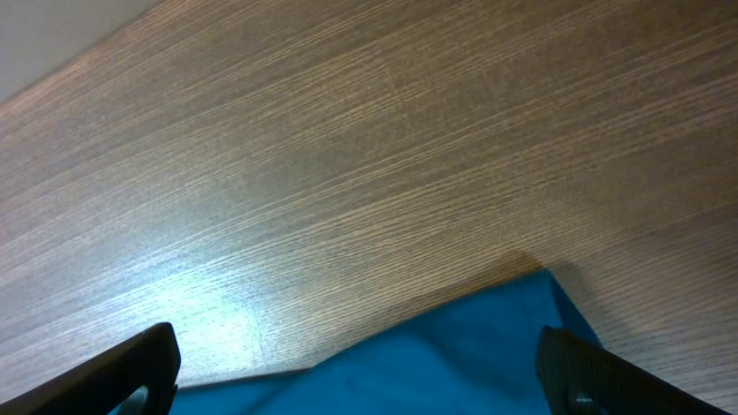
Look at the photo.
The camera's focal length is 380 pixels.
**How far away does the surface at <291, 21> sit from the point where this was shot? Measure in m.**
0.301

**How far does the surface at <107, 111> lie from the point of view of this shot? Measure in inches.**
13.4

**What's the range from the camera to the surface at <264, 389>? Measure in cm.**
28.5

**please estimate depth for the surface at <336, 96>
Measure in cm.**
28.7

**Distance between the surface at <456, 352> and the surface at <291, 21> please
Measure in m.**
0.279

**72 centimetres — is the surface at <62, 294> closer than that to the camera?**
Yep.

